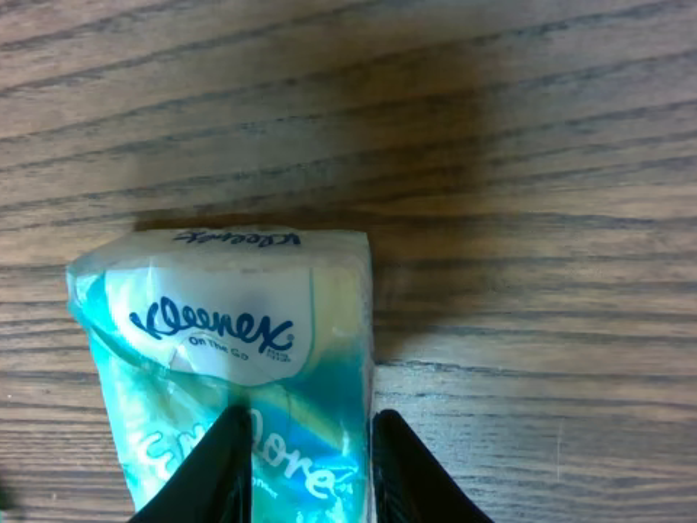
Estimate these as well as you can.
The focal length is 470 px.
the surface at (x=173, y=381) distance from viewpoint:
9 cm
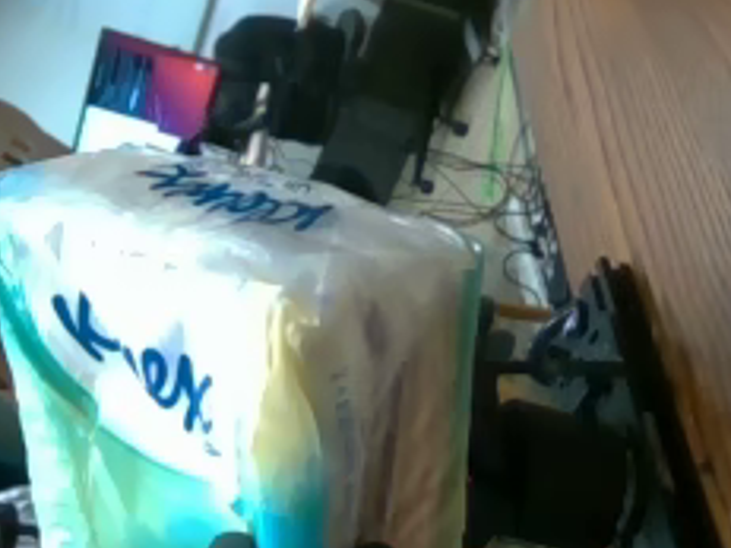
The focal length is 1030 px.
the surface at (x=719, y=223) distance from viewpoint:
53 cm
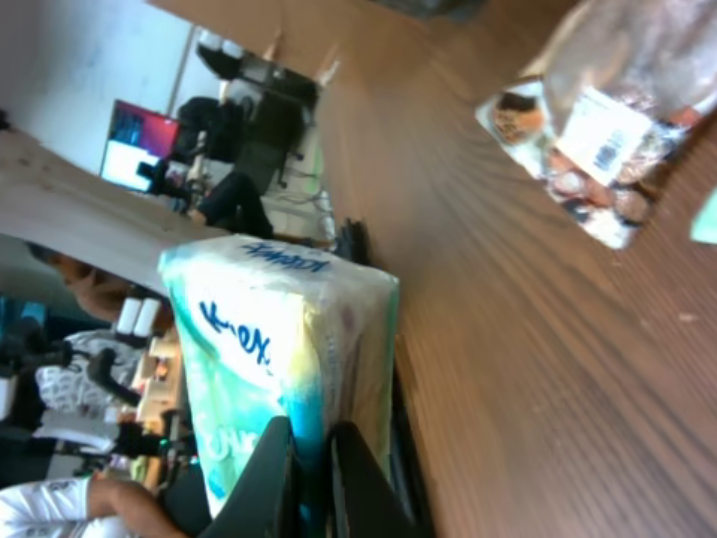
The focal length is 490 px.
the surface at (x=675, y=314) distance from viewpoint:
24 cm
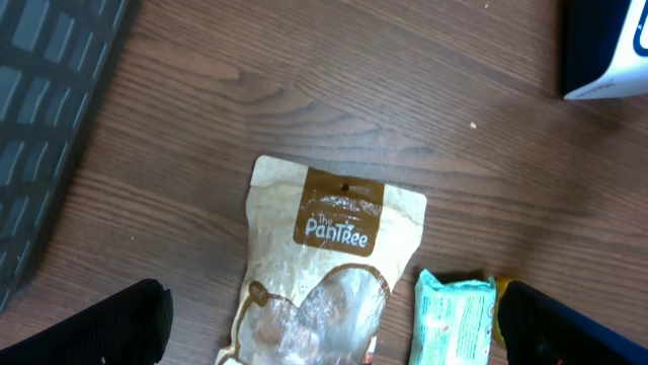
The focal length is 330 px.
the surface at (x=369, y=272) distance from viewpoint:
28 cm
